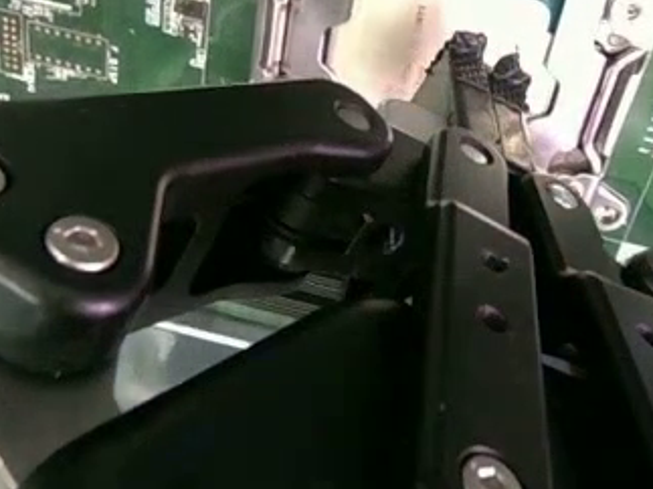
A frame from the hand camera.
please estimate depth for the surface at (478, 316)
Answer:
The camera is 8.2 centimetres from the surface at (478, 316).
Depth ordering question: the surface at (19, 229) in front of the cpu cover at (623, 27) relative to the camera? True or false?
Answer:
True.
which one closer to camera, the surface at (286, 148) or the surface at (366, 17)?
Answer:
The surface at (286, 148) is the nearer one.
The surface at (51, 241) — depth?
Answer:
7.3 centimetres, roughly.
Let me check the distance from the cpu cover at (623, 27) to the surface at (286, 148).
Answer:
The distance is about 9.2 centimetres.
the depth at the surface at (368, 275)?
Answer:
It's 11.1 centimetres away.
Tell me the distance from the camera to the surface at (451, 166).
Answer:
It's 11.0 centimetres away.
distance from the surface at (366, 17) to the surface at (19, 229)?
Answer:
~10.8 centimetres
